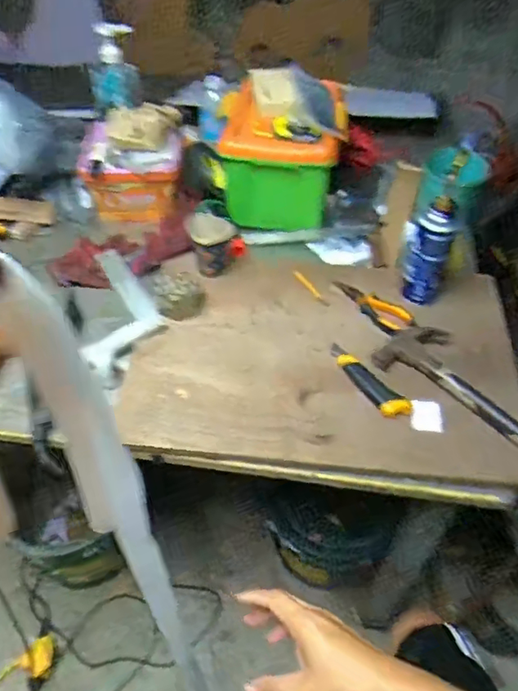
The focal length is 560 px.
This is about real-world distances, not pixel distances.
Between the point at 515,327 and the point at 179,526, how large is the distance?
92.2 cm

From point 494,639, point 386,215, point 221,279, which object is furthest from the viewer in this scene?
point 494,639

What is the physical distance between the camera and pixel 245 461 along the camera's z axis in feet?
2.52

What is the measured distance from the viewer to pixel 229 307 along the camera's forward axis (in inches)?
38.22

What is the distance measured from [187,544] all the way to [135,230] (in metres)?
0.79

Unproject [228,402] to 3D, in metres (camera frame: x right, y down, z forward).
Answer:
(-0.046, 0.086, 0.840)

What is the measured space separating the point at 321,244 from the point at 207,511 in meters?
0.75

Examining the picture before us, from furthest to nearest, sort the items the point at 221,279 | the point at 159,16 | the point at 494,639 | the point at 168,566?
the point at 159,16 → the point at 168,566 → the point at 494,639 → the point at 221,279

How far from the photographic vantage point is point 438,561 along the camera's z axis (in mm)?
1184

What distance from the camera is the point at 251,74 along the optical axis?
1089mm

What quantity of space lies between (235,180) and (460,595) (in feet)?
3.28

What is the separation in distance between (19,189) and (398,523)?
3.395 feet

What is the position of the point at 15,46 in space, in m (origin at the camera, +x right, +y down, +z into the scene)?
(-0.944, -1.164, 2.158)

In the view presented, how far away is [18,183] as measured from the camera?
1100mm

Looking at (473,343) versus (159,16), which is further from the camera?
(159,16)

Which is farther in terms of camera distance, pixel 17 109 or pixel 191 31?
pixel 191 31

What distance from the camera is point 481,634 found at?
1.27 meters

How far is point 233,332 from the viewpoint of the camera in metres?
0.94

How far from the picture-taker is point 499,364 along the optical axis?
2.974ft

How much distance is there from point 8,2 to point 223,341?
76.50 inches

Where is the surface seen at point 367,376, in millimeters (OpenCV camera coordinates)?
(164, 48, 839)

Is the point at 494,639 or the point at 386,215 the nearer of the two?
the point at 386,215

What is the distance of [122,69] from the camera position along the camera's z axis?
114.1 cm
